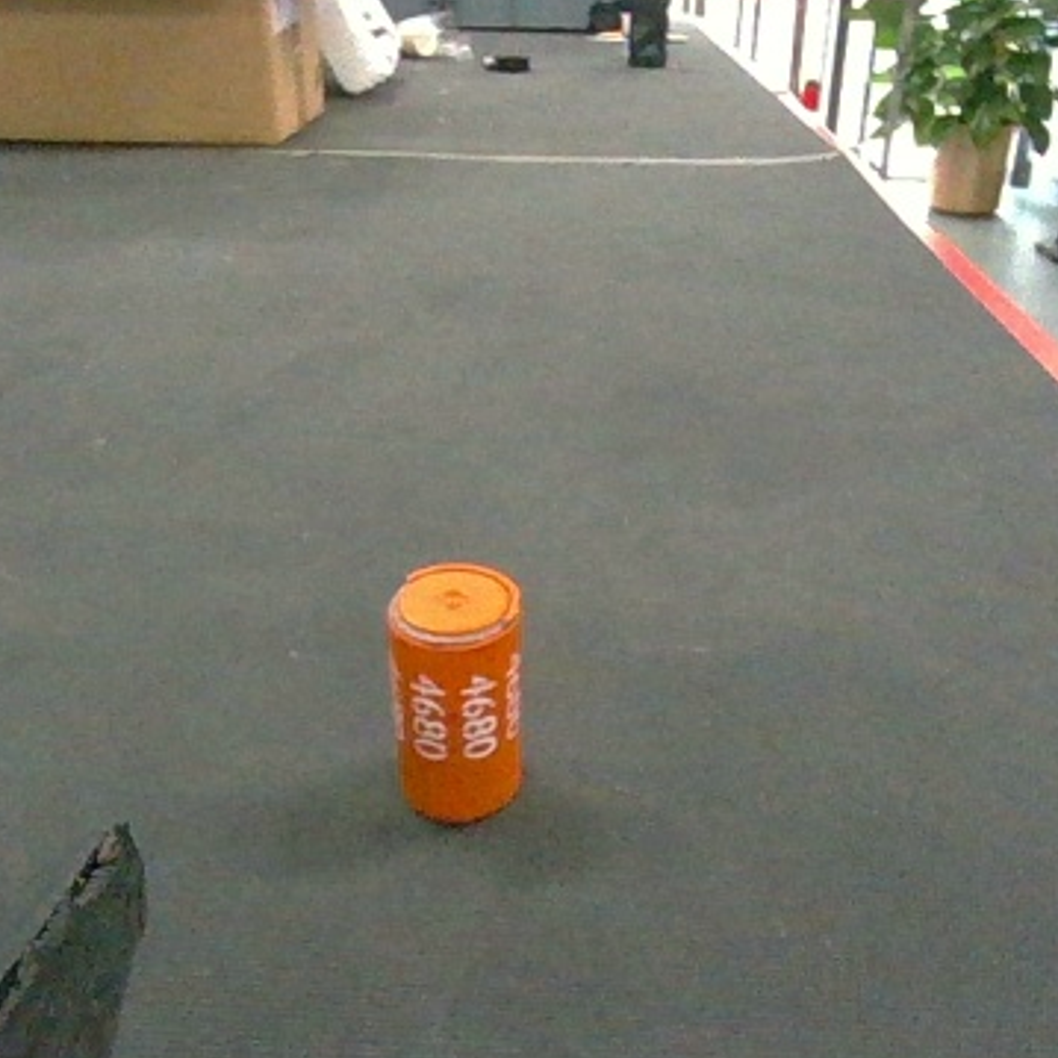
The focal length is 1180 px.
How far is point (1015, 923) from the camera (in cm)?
37.1
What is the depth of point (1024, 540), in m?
0.60
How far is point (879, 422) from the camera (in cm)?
73.6
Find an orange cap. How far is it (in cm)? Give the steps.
Location: (461, 694)
Edges: (455, 564), (455, 823)
Size in the image = 823 − 564 = 259 px
Real size ≈ 8.9 cm
Distance = focal length × real size ÷ size in the image = 1180 × 8.9 ÷ 259 = 40.5 cm
